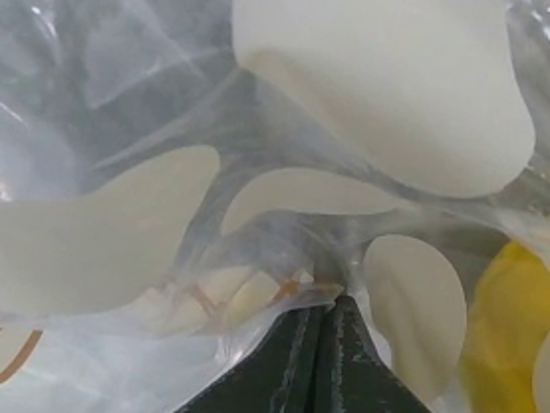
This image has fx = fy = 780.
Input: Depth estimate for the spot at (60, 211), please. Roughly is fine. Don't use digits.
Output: fourteen centimetres
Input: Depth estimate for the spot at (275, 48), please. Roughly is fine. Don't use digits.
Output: twelve centimetres
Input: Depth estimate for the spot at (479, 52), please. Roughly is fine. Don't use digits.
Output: twelve centimetres
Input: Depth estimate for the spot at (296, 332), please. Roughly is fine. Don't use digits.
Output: twelve centimetres
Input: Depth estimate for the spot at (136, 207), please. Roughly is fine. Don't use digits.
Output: fourteen centimetres
